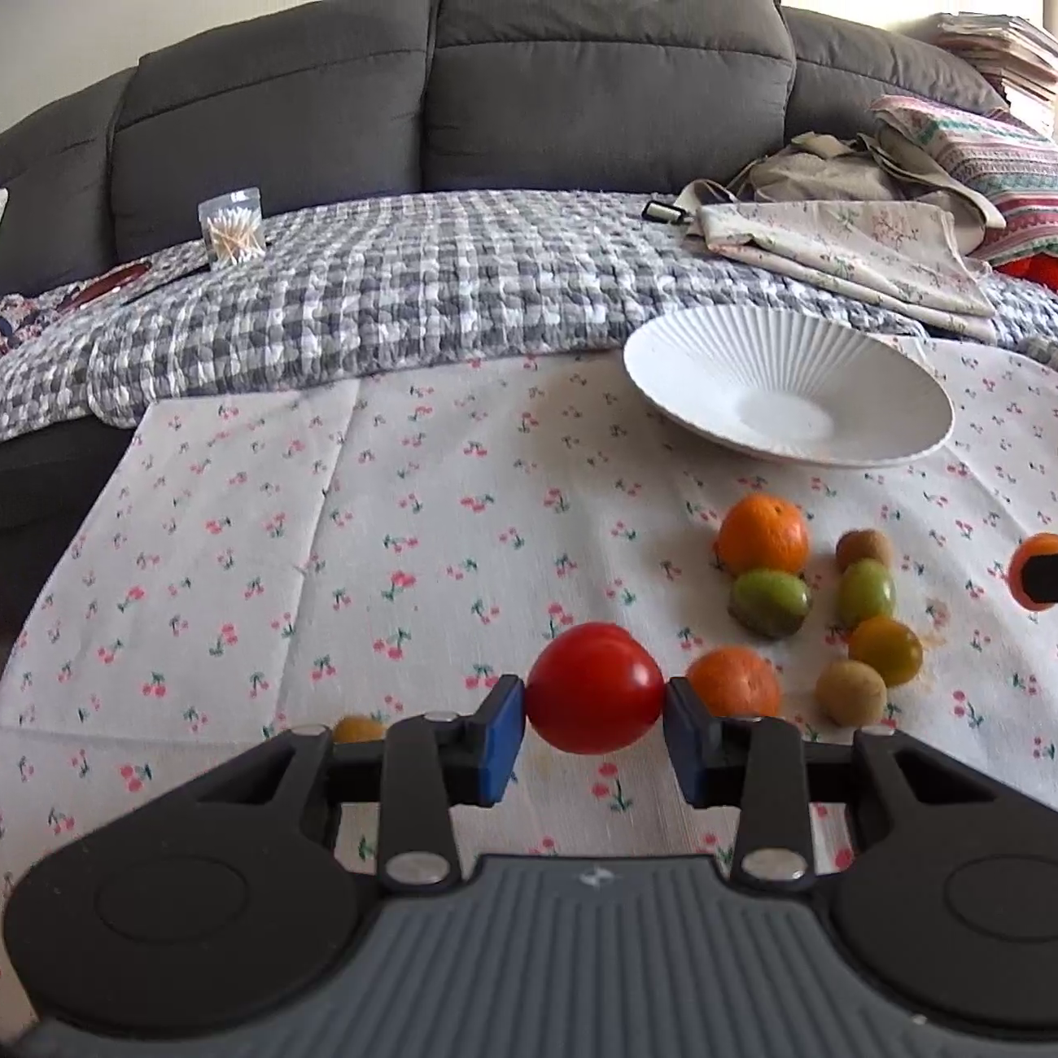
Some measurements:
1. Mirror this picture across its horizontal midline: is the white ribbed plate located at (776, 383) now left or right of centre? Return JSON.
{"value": "right"}
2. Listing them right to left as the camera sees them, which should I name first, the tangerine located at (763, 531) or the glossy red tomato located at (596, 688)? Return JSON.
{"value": "the tangerine"}
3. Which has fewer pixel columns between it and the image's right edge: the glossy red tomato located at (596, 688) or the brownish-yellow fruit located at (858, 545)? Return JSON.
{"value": "the brownish-yellow fruit"}
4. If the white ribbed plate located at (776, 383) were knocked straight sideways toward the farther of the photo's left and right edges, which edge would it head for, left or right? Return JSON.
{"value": "left"}
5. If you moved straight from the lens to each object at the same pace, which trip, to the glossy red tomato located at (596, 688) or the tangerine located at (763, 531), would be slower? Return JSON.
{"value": "the tangerine"}
